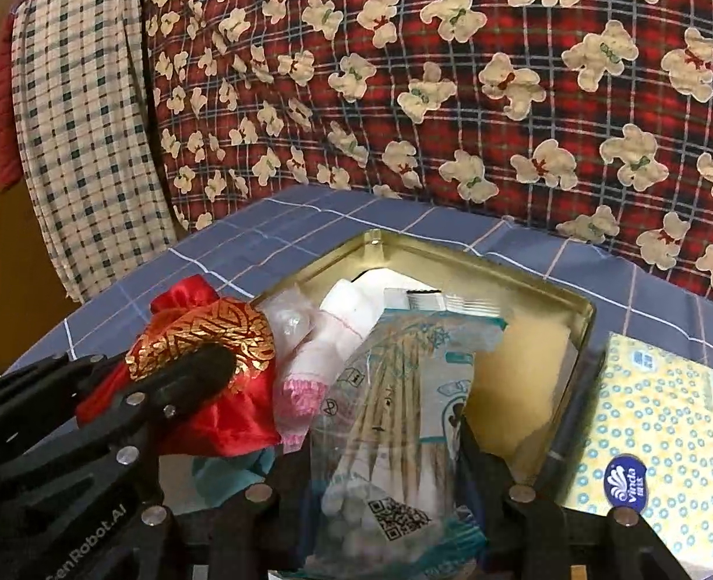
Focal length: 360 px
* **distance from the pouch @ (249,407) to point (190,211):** 86.7 cm
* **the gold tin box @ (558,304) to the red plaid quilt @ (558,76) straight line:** 23.9 cm
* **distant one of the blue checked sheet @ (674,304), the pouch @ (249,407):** the blue checked sheet
